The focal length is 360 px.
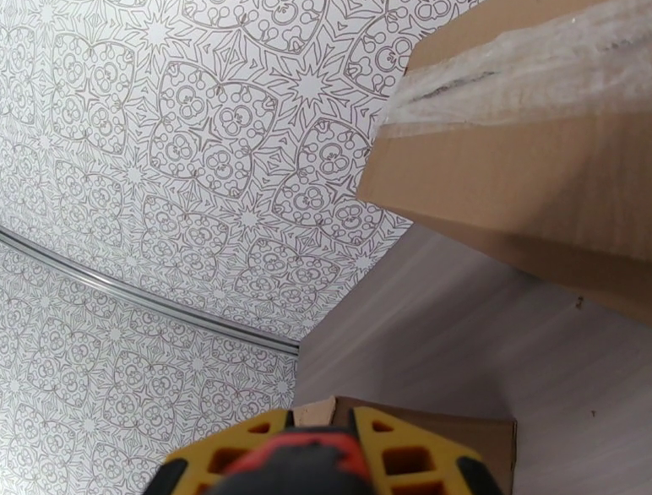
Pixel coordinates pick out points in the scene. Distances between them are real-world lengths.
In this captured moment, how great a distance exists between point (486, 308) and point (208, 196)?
42.4 cm

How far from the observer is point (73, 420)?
0.51 metres

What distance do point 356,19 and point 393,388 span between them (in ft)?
1.40

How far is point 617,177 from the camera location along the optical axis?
0.205 ft

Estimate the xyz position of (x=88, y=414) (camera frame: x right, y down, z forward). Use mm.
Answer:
(-492, 347, 535)

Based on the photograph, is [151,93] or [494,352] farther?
[151,93]

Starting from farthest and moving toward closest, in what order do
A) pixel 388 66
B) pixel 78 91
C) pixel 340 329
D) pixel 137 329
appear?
pixel 137 329 → pixel 340 329 → pixel 78 91 → pixel 388 66

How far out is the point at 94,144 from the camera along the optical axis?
0.46 m

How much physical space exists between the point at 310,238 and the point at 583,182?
1.684 feet

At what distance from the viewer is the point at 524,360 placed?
238 millimetres

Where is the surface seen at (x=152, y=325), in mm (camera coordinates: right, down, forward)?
(-399, 180, 729)

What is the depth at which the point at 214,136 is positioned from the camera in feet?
1.47

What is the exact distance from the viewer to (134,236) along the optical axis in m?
0.61

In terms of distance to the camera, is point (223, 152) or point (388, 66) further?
point (223, 152)

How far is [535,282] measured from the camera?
0.25 metres

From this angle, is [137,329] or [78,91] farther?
[137,329]

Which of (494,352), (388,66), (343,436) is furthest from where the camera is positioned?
(388,66)

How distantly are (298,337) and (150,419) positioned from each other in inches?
15.91

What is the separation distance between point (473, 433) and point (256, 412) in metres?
0.62

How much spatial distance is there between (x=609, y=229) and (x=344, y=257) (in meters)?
0.54

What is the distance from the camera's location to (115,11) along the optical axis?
0.30 m

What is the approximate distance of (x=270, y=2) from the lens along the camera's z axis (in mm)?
310

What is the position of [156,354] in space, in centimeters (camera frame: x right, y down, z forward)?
(-37.6, 23.8, 69.4)
